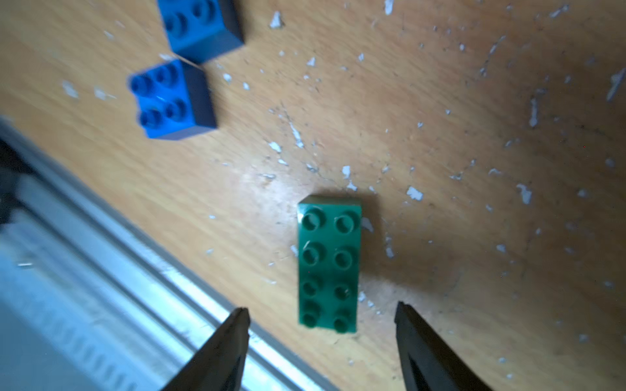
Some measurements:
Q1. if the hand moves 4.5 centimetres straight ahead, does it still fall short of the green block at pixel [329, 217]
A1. No.

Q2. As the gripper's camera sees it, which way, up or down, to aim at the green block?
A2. Up.

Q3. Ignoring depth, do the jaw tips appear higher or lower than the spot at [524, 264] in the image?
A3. Lower.

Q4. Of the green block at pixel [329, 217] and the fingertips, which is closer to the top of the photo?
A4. The green block at pixel [329, 217].

